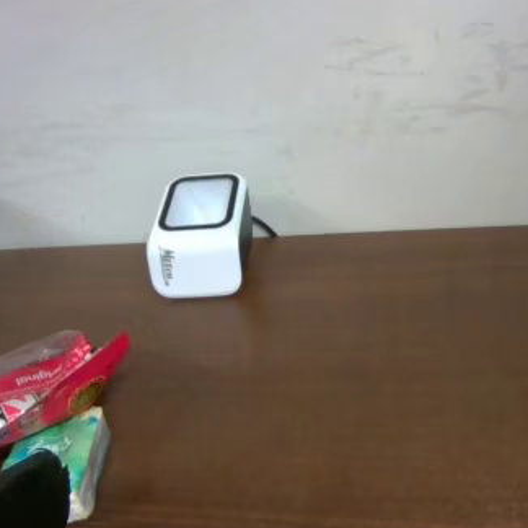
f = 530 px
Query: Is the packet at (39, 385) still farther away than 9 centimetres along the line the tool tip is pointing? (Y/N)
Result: Y
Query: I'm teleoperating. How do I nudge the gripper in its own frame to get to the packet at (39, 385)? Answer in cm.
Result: You'd move 18.1 centimetres left, 12.6 centimetres down and 20.8 centimetres forward.
